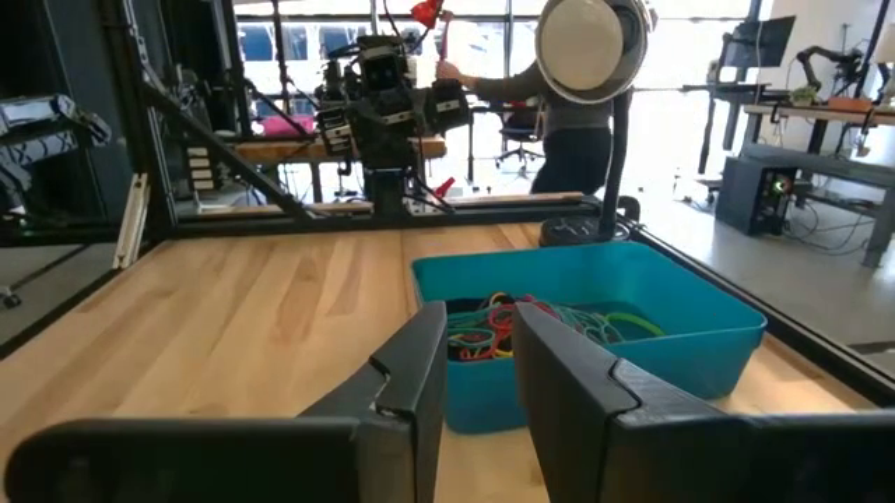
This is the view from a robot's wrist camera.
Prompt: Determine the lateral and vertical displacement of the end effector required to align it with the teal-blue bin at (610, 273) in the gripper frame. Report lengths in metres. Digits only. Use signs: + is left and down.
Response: [-0.173, 0.145]

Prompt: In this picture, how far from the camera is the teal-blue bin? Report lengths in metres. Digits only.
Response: 0.504

